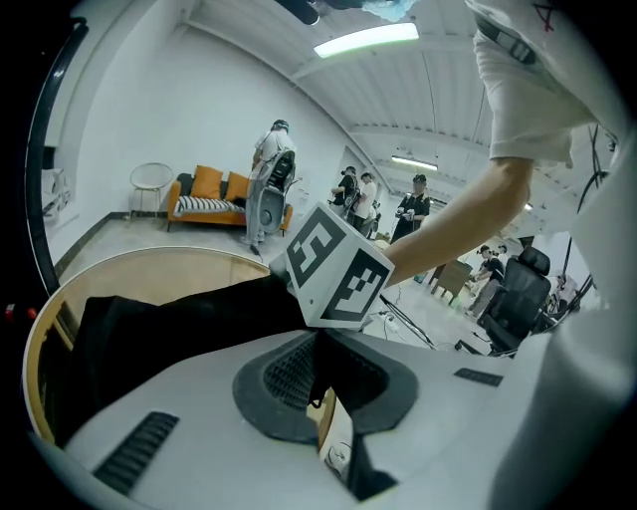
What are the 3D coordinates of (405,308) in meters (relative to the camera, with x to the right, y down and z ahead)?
(1.026, 0.666, 1.593)

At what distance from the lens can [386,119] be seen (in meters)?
2.339

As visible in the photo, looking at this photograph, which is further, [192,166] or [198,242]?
[192,166]

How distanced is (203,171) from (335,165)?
120.46 inches

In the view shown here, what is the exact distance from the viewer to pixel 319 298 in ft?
0.305

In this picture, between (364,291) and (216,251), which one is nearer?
(364,291)

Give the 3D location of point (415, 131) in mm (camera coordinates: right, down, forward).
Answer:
(1934, -2434, 2236)

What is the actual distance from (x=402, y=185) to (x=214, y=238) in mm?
6294

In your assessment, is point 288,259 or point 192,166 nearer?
point 288,259

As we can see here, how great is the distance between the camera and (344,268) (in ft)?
0.308

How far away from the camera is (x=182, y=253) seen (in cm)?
36.9

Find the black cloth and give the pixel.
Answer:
(169, 319)

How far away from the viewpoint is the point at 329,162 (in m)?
3.394

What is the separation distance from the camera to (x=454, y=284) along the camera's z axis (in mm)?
2324

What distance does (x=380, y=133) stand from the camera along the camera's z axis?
2.682 metres

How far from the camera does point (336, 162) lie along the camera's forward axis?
3.561 metres

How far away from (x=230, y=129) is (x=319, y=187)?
228.4cm

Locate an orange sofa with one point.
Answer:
[215, 189]

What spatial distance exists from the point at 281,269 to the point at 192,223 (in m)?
2.313
